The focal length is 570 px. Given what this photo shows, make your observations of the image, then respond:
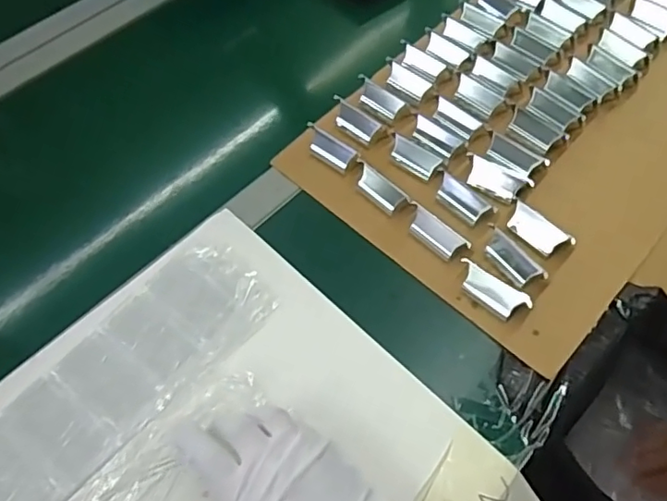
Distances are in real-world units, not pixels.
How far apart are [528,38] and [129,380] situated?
54.0 cm

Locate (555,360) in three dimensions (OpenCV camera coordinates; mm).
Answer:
(179, 88, 468)

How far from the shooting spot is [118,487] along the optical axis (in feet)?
1.419

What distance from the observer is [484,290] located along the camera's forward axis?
1.603 feet

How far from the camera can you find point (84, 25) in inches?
27.53

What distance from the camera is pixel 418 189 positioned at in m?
0.542

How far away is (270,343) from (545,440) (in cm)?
22.7

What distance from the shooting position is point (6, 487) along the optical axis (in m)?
0.423

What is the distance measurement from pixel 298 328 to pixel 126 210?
80.1 cm

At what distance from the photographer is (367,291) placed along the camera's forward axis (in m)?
0.504

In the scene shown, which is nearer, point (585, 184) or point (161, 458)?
point (161, 458)

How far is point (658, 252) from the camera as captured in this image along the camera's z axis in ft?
1.688

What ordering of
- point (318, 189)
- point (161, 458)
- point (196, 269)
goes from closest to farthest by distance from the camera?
point (161, 458) < point (196, 269) < point (318, 189)

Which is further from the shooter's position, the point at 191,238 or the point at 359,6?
the point at 359,6

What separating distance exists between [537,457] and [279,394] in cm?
20.2

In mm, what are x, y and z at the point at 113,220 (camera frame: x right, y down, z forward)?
(-445, -63, 1153)

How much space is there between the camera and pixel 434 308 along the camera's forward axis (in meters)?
0.494

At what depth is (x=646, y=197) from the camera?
1.776 ft

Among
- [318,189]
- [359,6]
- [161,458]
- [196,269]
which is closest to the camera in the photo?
[161,458]

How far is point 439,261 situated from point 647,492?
0.359 m

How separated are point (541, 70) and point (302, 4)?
19.40 inches

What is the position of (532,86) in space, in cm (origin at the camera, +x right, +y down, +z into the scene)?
(20.7, -17.2, 58.9)

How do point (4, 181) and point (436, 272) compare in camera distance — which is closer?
point (436, 272)
